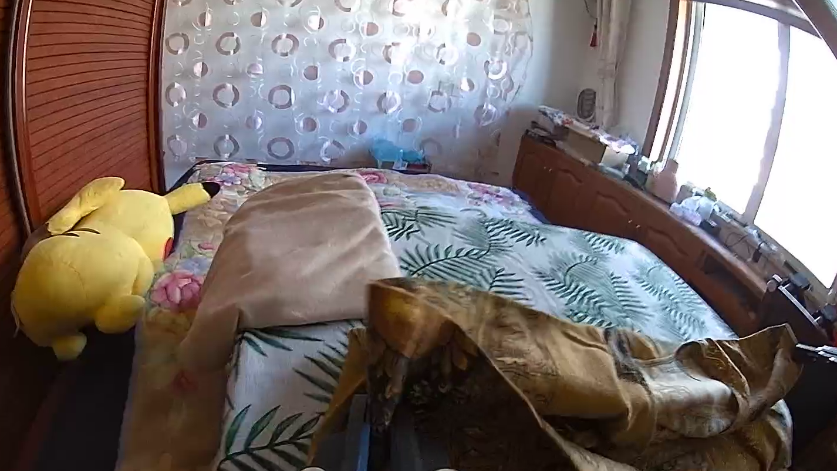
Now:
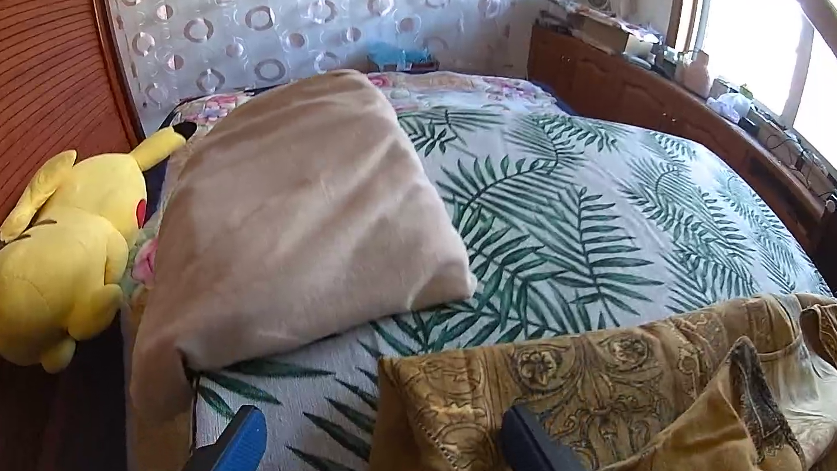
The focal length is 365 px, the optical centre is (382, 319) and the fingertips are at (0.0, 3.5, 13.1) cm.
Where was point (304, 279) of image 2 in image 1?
[315, 289]
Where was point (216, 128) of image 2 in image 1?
[256, 196]
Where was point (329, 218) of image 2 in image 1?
[331, 262]
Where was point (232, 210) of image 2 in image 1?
[274, 248]
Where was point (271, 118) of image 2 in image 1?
[298, 198]
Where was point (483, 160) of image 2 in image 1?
[433, 246]
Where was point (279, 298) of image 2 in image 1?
[300, 296]
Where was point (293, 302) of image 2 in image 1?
[308, 300]
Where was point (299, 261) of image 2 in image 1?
[312, 280]
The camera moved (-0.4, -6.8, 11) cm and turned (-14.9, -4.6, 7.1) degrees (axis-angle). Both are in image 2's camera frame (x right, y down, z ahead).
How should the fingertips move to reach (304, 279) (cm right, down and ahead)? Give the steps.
In image 1: (315, 289)
Lens distortion: small
With the camera's turn undone = (315, 289) rotated by (14.9, 4.6, -7.1) degrees = (333, 198)
Disparity in y = 198 - 279 = -81 px
Pixels from centre = 198 - 319 = -121 px
Depth = (focal length * move down - pixels from centre * move ahead) / disparity = (365 * (-6.8) - (-121) * 11) / (-81) = (-2482 - (-1331)) / (-81) = -1151 / (-81) = 14.2 cm
Right of the camera = (x - centre x) * depth / focal length = (304 - 382) * 14.2 / 365 = -3.0 cm
Down from the camera = (y - centre y) * depth / focal length = (279 - 319) * 14.2 / 365 = -1.6 cm
From the fingertips = (right, down, depth) - fingertips = (-3.0, -1.6, 14.2) - (0.0, 3.5, 13.1) = (-3.0, -5.1, 1.1) cm
Would the fingertips close on that exact spot? no
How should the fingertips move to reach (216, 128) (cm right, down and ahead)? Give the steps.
In image 1: (256, 196)
Lens distortion: too large to triangulate
Depth by eye ~ 24.6 cm
Right of the camera ~ -13.6 cm
Down from the camera ~ -15.6 cm
From the fingertips = (right, down, depth) - fingertips = (-13.6, -15.6, 24.6) - (0.0, 3.5, 13.1) = (-13.6, -19.1, 11.5) cm
Would the fingertips close on that exact spot? no
